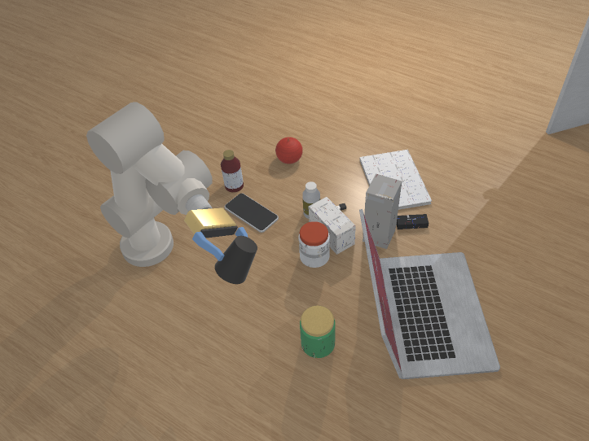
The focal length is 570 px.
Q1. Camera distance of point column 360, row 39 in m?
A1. 2.20

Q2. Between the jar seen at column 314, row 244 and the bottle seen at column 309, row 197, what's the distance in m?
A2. 0.18

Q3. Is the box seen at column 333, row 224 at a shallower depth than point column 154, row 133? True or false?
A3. false

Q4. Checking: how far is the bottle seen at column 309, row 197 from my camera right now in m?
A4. 1.54

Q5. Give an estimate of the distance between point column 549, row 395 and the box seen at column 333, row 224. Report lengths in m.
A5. 0.64

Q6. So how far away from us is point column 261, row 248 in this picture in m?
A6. 1.54

